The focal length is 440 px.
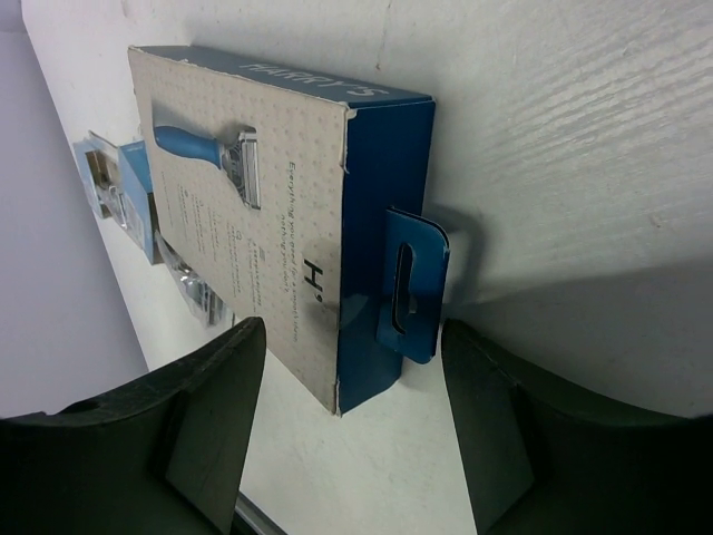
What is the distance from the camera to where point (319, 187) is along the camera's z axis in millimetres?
126

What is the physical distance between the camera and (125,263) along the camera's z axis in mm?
610

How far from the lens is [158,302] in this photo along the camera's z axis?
1.675 feet

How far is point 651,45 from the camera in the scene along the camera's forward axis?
0.08 meters

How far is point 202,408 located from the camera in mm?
93

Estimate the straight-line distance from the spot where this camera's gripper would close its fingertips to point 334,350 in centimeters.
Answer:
1.0

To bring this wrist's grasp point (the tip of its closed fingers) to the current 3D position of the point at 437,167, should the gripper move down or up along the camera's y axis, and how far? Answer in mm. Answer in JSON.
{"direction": "up", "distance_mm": 49}

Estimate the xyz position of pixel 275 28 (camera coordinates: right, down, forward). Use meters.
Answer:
(-0.032, -0.097, 0.178)

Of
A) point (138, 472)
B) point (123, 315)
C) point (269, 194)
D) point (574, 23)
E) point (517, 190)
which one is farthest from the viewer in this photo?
point (123, 315)

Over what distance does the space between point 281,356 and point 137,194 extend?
24.5cm

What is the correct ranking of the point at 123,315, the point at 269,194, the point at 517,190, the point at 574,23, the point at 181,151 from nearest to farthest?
the point at 574,23 → the point at 517,190 → the point at 269,194 → the point at 181,151 → the point at 123,315

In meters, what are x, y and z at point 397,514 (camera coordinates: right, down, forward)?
(0.021, 0.123, 0.216)

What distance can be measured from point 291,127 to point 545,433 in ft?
0.34

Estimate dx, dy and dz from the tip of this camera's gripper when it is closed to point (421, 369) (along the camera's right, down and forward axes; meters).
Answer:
(0.029, 0.021, 0.018)

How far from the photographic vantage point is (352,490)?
9.80 inches

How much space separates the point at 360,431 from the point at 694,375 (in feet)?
0.52

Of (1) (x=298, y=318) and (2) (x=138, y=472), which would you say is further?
(1) (x=298, y=318)

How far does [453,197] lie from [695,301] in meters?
0.07

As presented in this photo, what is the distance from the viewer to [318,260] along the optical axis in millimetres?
138

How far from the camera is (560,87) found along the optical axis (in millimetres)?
99

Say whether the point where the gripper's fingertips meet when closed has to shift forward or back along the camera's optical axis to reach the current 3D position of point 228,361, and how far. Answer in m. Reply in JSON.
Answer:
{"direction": "back", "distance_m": 0.038}

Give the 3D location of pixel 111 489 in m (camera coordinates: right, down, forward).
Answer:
(-0.034, 0.031, 0.060)

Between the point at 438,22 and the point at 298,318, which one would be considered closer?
the point at 438,22

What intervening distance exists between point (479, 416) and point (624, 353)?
3.9cm

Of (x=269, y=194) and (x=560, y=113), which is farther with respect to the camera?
(x=269, y=194)

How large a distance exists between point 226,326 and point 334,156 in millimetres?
249

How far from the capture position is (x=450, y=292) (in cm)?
14.4
